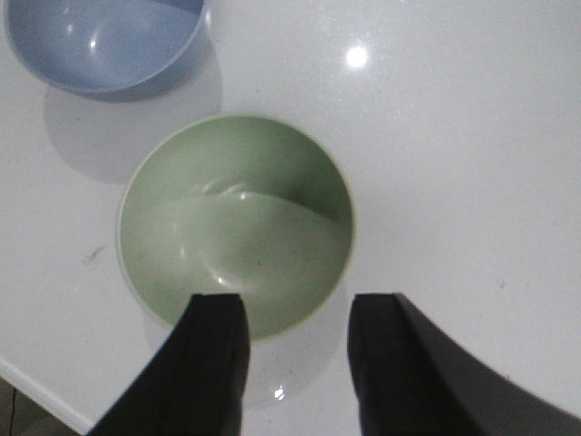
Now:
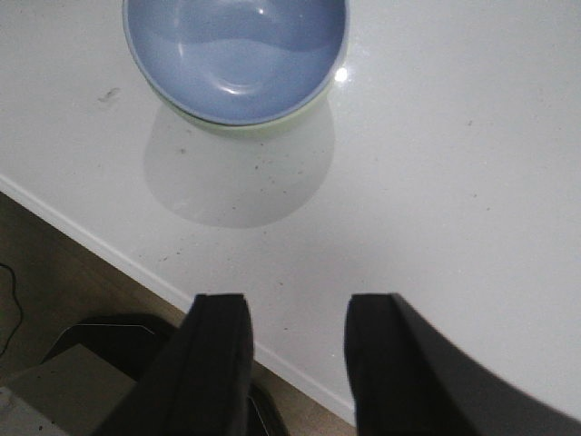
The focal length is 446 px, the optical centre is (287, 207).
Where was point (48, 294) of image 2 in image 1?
hidden
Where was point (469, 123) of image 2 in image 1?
[500, 281]
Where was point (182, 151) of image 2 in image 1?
hidden
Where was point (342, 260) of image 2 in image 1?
out of view
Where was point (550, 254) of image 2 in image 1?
out of view
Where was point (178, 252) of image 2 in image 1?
out of view
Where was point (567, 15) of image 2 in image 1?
out of view
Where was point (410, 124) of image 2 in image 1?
[431, 284]
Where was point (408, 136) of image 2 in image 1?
[429, 299]
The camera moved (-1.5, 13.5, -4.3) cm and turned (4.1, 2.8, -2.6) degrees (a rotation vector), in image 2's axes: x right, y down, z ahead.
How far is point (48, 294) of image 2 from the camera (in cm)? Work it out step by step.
Same point in image 1: hidden, so can't triangulate
Depth ≈ 102.1 cm
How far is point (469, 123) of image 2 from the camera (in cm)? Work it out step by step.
Same point in image 1: (500, 281)
Lens distortion: small
Without the rotation = (500, 281) rotated by (-4.1, -2.8, 2.6) degrees = (473, 321)
Parallax in y = 321 - 123 = 198 px
Pixels from centre = 321 - 207 = 114 px
Depth = (focal length × move down - pixels from centre × move ahead) / parallax = (446 × 13.5 - 114 × (-4.3)) / 198 = (6021 - (-490.2)) / 198 = 6511.2 / 198 = 32.9 cm
